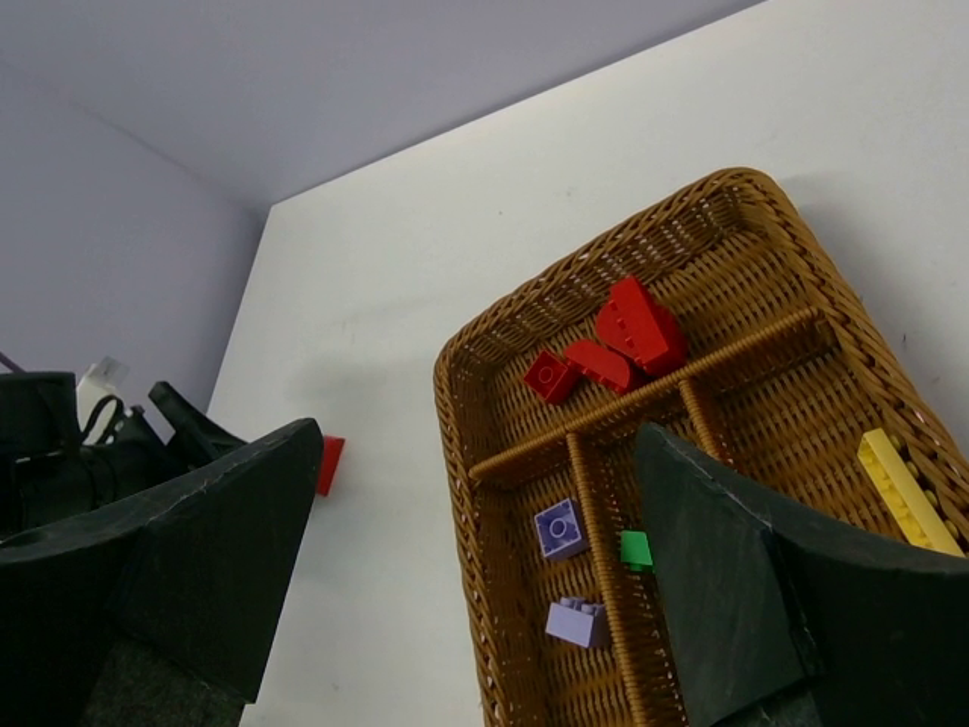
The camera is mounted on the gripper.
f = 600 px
Prompt: In a list sorted by increasing x-coordinate, would an object exactly at the image centre come after or before the tray @ 792,374?
Response: before

Prompt: If this image were a map with north pointing down, which of the red lego @ 550,377 or the green lego @ 633,546 would lie further north?
Response: the green lego

Prompt: Would pulling the green lego @ 633,546 to the left bring it closer to the centre of the photo?
Response: yes

Prompt: When packing items in order from the camera's right side to its left side, would the gripper be packed after the red lego @ 550,377?
Response: yes

Prompt: If this image loads line by line from the top down, which of the green lego @ 633,546 or the red lego @ 550,377 appears on screen first?
Response: the red lego

Prompt: Quick one, camera's view: which side of the red lego @ 550,377 is farther from the gripper, right or left?
Response: right

